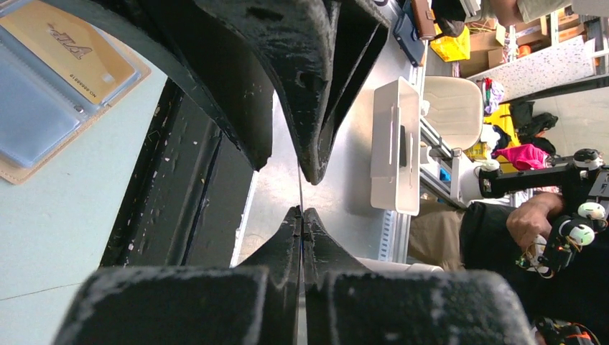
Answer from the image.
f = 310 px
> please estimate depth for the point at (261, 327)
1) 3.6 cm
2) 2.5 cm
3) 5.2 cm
1)
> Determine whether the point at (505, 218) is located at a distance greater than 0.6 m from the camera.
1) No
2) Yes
2)
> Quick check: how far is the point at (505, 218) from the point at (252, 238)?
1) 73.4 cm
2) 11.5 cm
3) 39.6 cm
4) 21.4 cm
1)
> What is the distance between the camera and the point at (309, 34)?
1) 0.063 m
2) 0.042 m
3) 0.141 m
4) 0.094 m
1)
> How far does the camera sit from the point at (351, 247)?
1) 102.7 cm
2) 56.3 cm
2)
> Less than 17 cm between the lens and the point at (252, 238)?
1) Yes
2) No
2)
